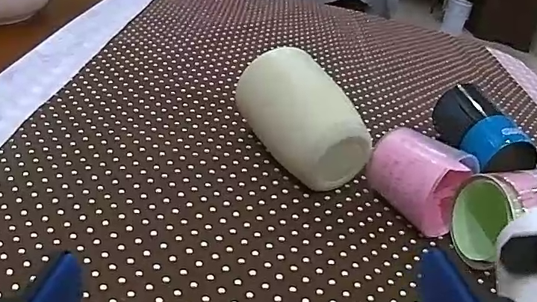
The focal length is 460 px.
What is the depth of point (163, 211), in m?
0.30
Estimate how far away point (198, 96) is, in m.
0.45
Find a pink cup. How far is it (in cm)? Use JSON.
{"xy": [417, 175], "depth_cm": 30.5}
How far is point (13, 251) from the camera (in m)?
0.25
